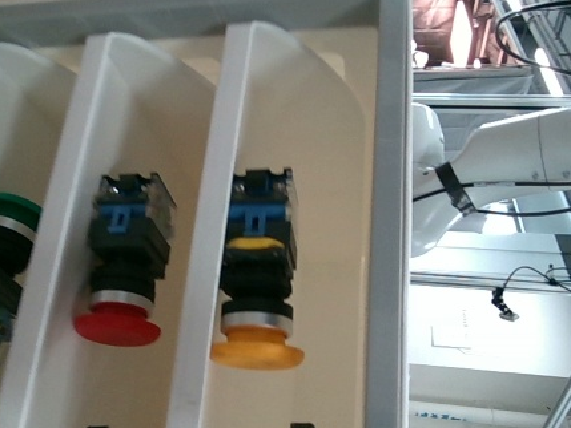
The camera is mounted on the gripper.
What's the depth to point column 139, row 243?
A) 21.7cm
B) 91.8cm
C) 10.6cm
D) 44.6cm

A

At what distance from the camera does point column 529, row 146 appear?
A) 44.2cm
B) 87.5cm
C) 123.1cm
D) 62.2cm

D

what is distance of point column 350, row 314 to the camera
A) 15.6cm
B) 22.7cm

B

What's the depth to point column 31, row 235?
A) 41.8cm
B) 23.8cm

B

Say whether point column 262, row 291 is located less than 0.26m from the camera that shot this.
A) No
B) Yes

B

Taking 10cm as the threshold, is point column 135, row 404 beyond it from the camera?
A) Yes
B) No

A

